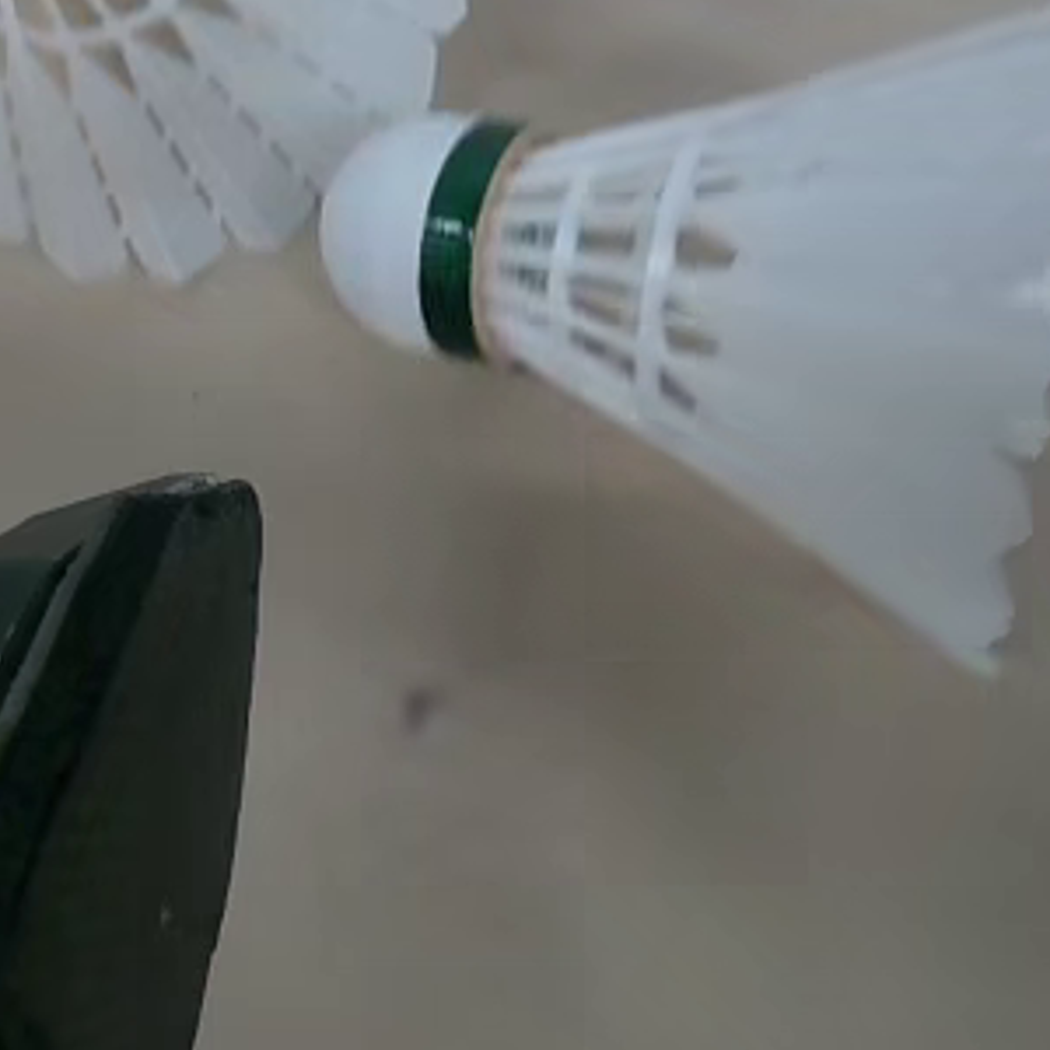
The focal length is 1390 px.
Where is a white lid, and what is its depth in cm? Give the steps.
Location: (379, 197)
Edge pixels: (368, 326), (406, 123)
Size in the image = √((406 − 368)² + (326 − 123)²) = 207 px
Real size ≈ 2.1 cm
Depth = focal length × real size / size in the image = 1390 × 2.1 / 207 = 14.1 cm
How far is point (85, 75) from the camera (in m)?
0.16
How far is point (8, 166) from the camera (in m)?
0.16
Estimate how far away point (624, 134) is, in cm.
13.7
